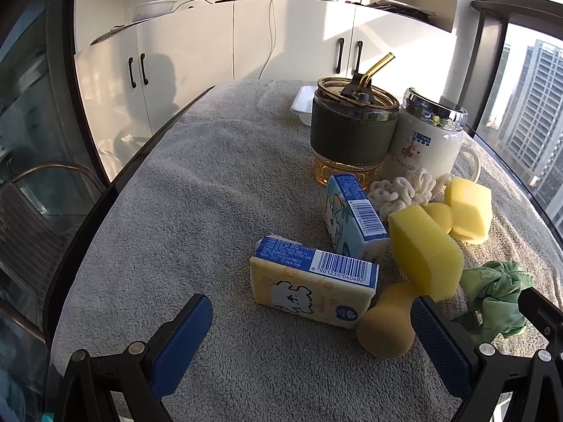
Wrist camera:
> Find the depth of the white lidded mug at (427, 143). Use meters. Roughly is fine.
0.21 meters
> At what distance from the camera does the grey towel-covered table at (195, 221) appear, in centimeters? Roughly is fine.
22 centimeters
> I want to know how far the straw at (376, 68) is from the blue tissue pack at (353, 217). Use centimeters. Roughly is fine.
15 centimeters
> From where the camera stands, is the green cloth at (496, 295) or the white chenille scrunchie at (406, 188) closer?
the green cloth
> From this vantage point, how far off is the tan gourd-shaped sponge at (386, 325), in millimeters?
134 millimeters
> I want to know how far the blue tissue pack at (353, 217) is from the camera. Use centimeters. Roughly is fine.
16 centimeters
